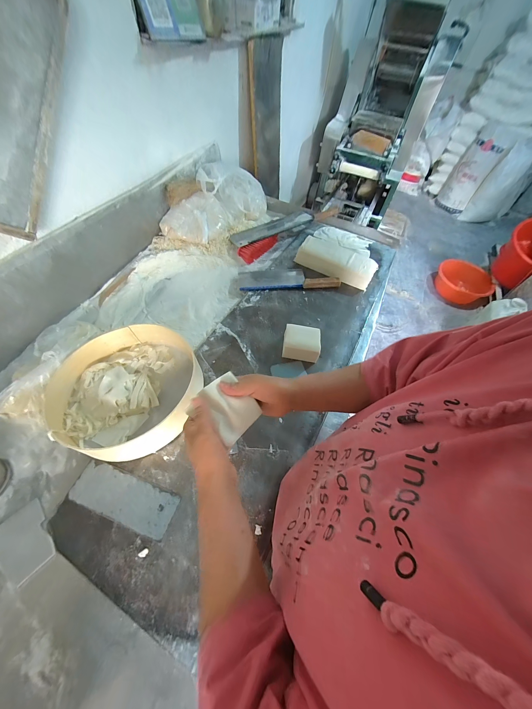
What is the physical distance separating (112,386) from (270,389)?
0.361m

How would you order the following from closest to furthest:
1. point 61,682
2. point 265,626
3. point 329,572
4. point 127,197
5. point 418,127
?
1. point 329,572
2. point 265,626
3. point 61,682
4. point 127,197
5. point 418,127

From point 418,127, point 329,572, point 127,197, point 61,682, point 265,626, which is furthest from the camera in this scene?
point 418,127

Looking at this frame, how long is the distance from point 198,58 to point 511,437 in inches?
43.67

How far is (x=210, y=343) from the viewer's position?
2.105 feet

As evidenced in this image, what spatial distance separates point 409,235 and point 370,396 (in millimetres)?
2427

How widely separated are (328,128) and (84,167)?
1538 mm

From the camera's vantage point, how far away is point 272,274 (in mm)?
796

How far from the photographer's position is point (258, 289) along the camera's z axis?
2.459ft

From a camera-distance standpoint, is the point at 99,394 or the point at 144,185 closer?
the point at 99,394

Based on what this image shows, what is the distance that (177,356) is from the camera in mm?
610

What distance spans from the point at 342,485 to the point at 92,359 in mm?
609

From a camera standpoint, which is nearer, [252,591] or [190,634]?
[252,591]

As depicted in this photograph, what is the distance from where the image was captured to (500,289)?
178.2 centimetres

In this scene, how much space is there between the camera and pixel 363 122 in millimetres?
1496

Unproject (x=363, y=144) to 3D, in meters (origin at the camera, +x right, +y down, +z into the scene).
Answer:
(0.598, -1.288, 1.505)

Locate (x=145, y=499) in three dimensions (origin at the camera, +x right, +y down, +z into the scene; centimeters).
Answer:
(-21.9, 26.3, 44.6)

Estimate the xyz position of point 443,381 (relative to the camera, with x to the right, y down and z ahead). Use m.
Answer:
(0.182, 0.028, 0.250)

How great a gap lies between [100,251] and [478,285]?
226.7 centimetres

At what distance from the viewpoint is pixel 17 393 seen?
1.610 ft

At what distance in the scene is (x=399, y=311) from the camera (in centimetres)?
176.8

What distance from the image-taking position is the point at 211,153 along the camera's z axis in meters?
0.904

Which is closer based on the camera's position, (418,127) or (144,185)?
(144,185)
